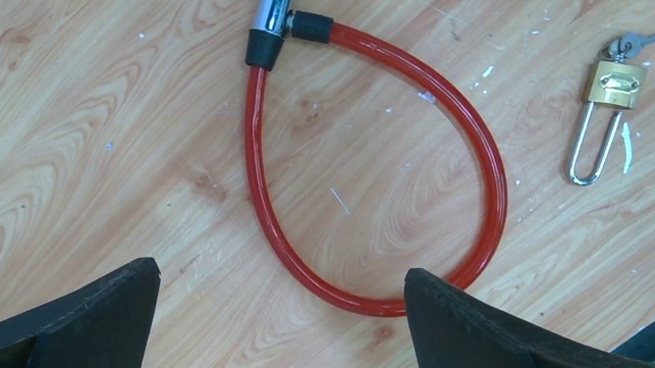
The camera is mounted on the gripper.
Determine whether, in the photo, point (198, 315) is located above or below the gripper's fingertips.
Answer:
below
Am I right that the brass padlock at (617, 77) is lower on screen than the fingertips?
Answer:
no
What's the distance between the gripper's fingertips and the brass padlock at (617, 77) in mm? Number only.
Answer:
276
